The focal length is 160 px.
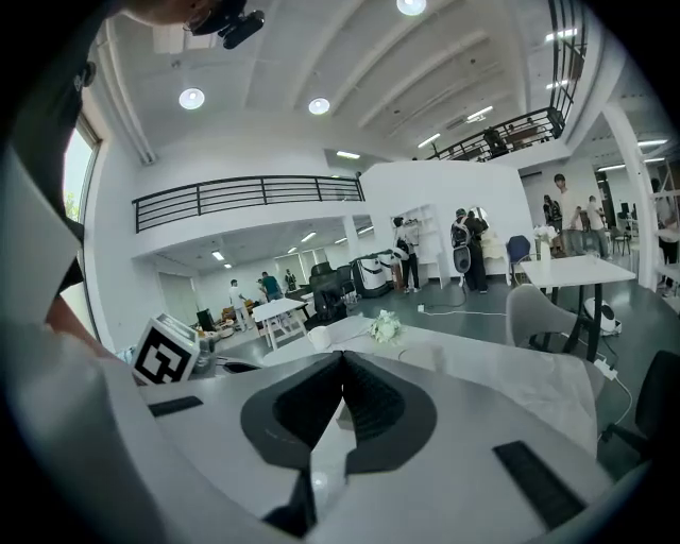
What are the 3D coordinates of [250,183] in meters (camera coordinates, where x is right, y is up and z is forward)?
(-2.210, 2.109, 3.233)

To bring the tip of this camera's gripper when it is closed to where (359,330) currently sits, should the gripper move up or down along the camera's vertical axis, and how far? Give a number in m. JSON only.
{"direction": "down", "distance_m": 0.275}

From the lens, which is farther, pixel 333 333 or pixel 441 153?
pixel 441 153

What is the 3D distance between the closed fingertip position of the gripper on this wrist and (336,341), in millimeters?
755

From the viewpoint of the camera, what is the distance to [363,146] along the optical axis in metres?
5.288

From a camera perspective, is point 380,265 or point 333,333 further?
point 380,265

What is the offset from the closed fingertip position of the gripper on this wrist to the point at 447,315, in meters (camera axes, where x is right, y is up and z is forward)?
(1.574, -0.599, 1.988)

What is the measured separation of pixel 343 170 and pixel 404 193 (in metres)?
3.671

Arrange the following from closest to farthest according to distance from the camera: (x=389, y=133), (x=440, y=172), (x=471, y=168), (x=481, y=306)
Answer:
(x=481, y=306), (x=471, y=168), (x=440, y=172), (x=389, y=133)

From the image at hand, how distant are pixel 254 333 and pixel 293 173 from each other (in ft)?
14.797

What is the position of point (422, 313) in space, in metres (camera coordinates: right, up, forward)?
(1.300, -0.697, 2.412)

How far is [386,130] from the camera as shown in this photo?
5.377 meters

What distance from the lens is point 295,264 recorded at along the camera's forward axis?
24.400ft

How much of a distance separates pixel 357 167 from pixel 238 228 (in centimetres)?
595.9

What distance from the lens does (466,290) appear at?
262.5cm

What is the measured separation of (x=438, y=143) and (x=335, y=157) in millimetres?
5041

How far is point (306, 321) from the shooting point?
2.109 m

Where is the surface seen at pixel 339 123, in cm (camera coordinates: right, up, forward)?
(-12.0, 543.6, 465.1)

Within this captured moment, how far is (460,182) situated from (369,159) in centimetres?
461.0

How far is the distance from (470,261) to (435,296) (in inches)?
37.13

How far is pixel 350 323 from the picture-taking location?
991 millimetres

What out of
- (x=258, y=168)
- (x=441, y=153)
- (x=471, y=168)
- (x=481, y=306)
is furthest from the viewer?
(x=441, y=153)

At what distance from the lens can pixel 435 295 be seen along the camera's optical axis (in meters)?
2.921

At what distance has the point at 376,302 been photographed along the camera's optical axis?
3585 millimetres

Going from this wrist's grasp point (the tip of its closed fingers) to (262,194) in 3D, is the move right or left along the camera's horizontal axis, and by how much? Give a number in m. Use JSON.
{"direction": "left", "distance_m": 1.908}

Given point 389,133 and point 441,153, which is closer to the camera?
point 441,153

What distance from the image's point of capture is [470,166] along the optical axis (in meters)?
2.429
